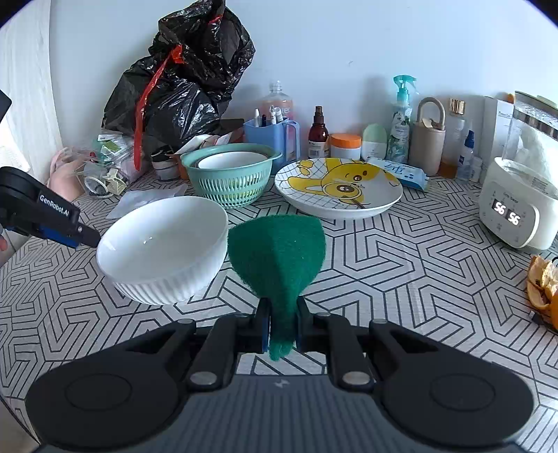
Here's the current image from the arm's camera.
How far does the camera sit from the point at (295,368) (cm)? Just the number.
19.3

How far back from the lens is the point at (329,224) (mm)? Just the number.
357

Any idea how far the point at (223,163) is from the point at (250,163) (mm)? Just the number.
46

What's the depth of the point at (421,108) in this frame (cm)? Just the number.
44.6

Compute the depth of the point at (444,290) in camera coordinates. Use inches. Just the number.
9.6

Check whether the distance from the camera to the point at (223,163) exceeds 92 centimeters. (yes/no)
No

